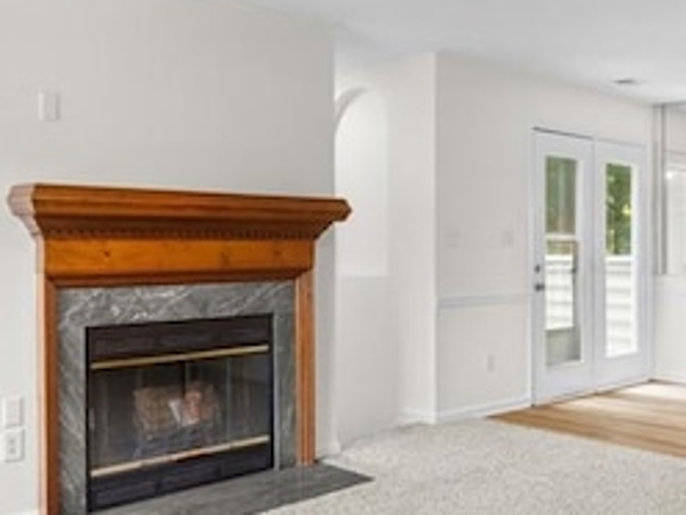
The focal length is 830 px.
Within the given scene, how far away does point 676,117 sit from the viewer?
7.40 m

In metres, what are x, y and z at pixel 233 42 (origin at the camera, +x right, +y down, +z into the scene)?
(-0.56, -1.11, 4.31)

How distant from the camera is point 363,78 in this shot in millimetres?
5826

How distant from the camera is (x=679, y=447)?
15.8ft

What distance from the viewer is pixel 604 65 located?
570cm

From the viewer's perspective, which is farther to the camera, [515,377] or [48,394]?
[515,377]

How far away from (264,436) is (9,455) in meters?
1.33

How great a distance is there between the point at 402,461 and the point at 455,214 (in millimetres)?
1744

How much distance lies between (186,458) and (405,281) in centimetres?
202

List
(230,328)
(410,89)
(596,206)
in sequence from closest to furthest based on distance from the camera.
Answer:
(230,328)
(410,89)
(596,206)

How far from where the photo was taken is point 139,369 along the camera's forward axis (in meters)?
3.98

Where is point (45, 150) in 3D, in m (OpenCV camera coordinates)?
(-1.28, -0.46, 3.64)

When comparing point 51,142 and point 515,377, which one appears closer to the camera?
point 51,142

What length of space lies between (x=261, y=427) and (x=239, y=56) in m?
1.95

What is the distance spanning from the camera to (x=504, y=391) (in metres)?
5.88

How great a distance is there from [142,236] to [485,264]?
2678 mm

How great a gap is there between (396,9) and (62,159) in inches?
74.4

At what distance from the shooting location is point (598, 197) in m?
6.64

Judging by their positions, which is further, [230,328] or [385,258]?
[385,258]

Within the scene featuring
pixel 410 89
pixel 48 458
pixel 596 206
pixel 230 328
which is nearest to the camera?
pixel 48 458

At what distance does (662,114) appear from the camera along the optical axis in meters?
7.31

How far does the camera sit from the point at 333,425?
4.78 metres

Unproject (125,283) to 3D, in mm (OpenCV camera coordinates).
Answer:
(-980, 118, 3832)
